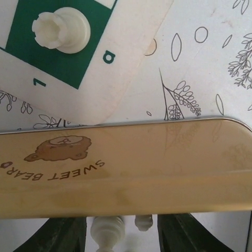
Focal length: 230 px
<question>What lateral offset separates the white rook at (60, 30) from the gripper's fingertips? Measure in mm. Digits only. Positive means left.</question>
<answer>20</answer>
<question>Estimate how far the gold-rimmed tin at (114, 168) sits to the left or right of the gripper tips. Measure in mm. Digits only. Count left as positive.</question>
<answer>3</answer>
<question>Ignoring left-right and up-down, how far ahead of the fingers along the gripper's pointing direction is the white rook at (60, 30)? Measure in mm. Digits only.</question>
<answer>7</answer>
